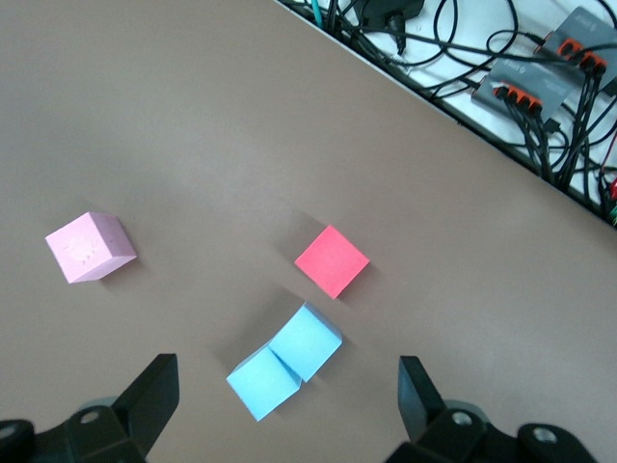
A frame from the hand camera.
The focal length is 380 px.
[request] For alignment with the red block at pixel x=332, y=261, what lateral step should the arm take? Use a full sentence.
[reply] For the fingers to line up with the red block at pixel x=332, y=261, the hand should shift 1.3 in to the right.
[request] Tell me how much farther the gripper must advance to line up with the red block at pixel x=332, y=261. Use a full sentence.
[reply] Along the tool axis, the red block at pixel x=332, y=261 sits beyond the tool tip by 10.2 in.
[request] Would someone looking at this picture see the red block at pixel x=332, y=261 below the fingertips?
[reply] No.
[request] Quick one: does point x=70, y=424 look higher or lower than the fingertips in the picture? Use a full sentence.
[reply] In the picture, point x=70, y=424 appears lower than the fingertips.
